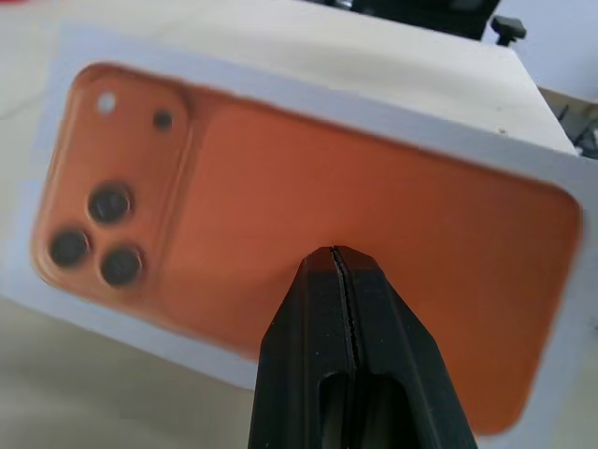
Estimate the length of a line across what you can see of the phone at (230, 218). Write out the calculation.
True size ≈ 15.1 cm
Endpoints: (51, 162), (551, 321)
Apparent size = √((551 - 51)² + (321 - 162)²) = 525 px
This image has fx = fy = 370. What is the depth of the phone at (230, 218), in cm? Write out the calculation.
Depth = focal length · true size / apparent size = 370 · 15.1 / 525 = 10.6 cm
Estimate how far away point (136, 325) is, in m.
0.11
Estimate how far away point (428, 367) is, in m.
0.06
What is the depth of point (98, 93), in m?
0.11
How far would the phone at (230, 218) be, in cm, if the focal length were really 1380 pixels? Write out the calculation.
Depth = focal length · true size / apparent size = 1380 · 15.1 / 525 = 39.7 cm
